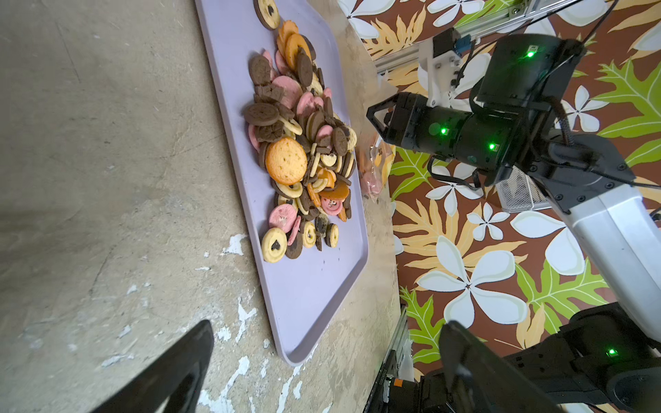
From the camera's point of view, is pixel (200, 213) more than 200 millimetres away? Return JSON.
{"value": false}
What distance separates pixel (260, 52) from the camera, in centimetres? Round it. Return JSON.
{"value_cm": 23}
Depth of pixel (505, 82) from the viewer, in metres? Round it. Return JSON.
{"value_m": 0.23}
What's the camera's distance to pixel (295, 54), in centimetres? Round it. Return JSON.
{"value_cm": 25}
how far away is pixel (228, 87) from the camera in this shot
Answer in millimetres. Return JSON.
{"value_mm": 195}
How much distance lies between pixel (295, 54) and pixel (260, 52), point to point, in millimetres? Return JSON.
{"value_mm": 39}
